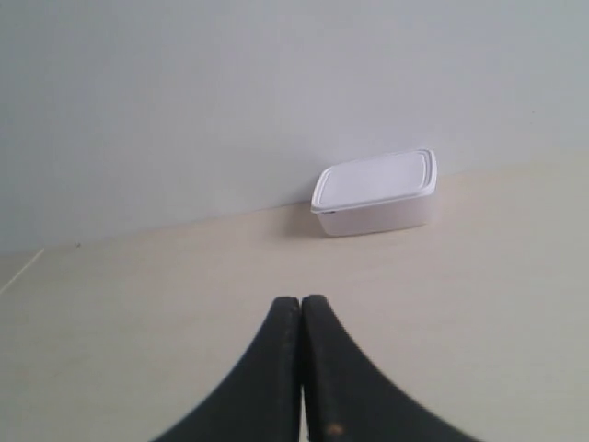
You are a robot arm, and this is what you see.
* **distance camera to the point at (98, 193):** 37.2 inches
* **distance camera to the point at (561, 242):** 21.3 inches
* **distance camera to the point at (63, 72):** 30.6 inches
* **distance camera to the point at (439, 245):** 24.1 inches
* **distance camera to the point at (348, 246):** 26.9 inches
* **distance camera to the point at (464, 122):** 26.7 inches
* **direct distance the point at (464, 122)–the point at (439, 245):** 7.8 inches
